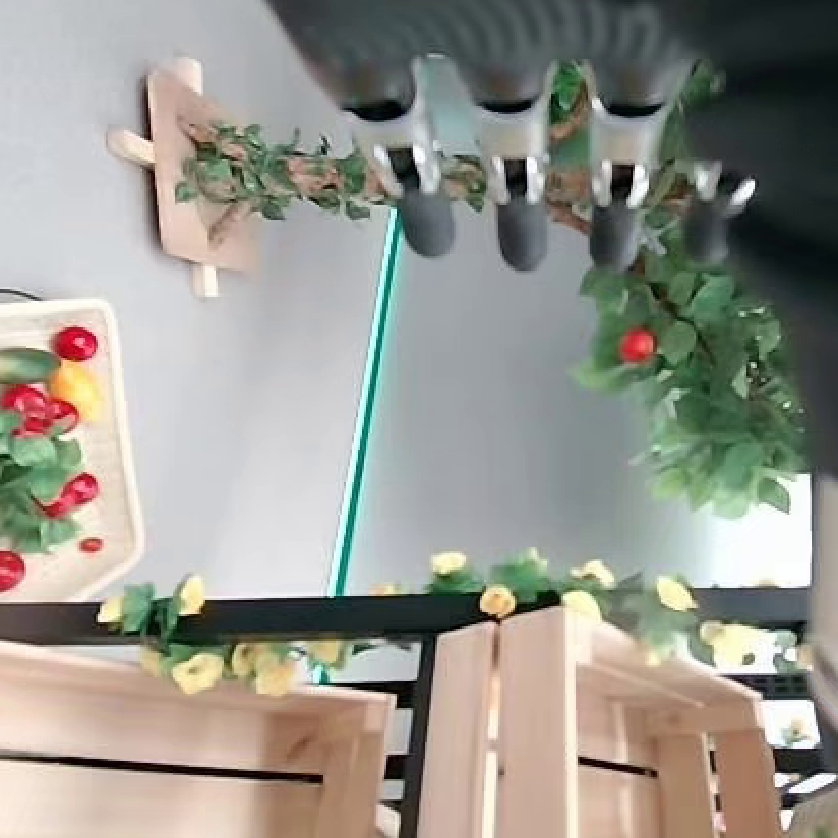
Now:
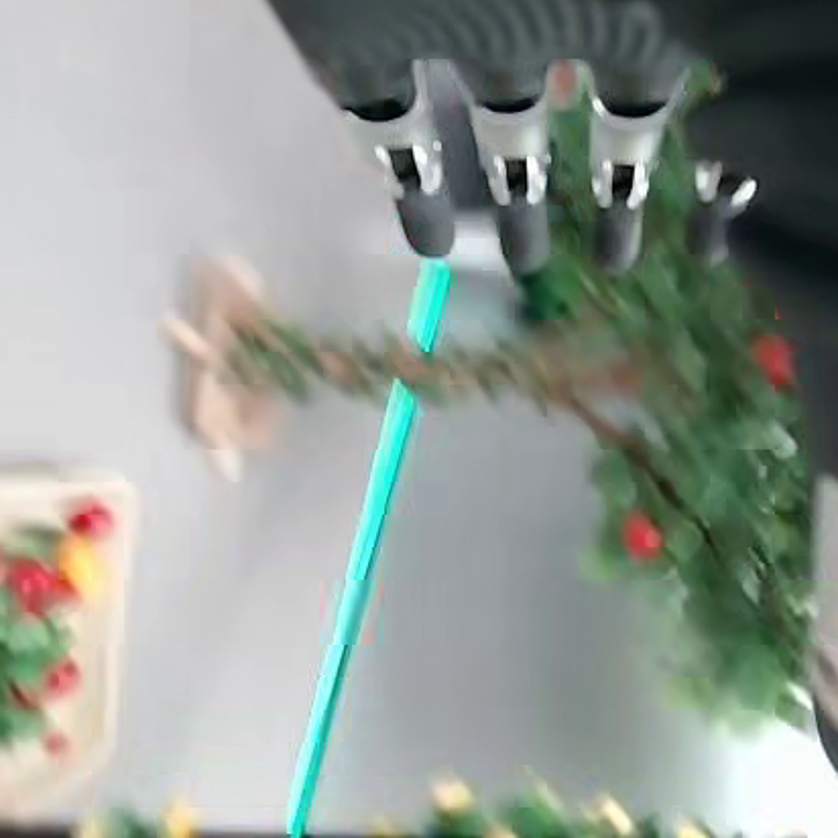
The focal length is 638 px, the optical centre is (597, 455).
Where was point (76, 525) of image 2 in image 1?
[60, 346]
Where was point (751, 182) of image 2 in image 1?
on the gripper
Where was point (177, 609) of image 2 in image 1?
[185, 427]
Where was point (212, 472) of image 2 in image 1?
[189, 289]
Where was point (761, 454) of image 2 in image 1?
hidden
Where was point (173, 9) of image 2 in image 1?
out of view
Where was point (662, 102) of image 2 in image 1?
on the gripper
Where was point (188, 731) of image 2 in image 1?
[219, 537]
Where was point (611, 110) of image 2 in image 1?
on the gripper
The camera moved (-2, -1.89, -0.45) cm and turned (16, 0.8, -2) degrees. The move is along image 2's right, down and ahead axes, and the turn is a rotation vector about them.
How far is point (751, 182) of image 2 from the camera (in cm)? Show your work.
Match in image 1: it moves with the camera, so can't triangulate
Estimated depth ≈ 6.8 cm
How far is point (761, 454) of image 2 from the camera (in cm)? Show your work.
Match in image 1: hidden, so can't triangulate
Estimated depth ≈ 68.2 cm
